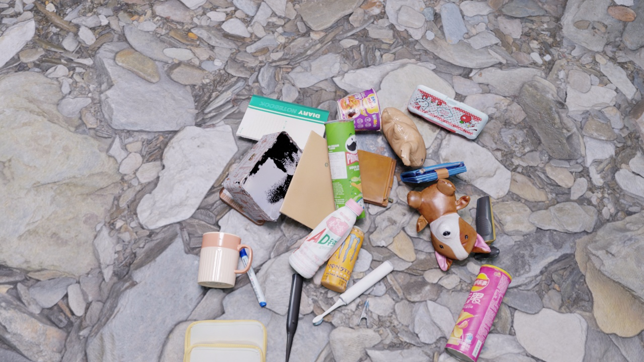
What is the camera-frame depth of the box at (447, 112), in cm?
120.5
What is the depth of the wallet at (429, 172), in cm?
112.4
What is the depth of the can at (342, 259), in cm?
103.6
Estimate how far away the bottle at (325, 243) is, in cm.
101.5
